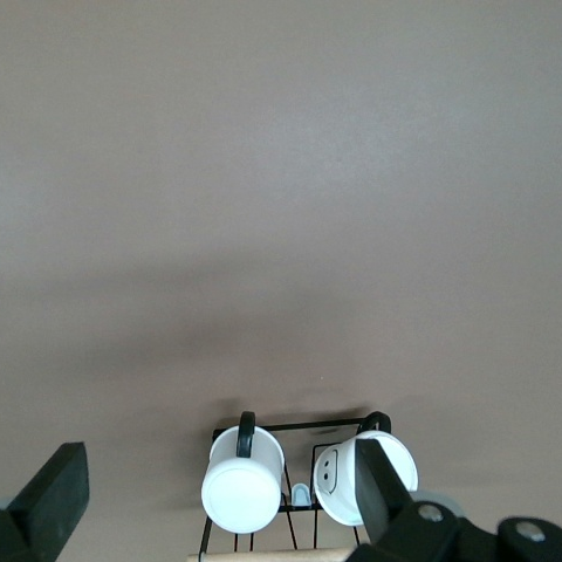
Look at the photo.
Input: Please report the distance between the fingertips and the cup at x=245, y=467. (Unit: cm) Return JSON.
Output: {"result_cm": 35.9}
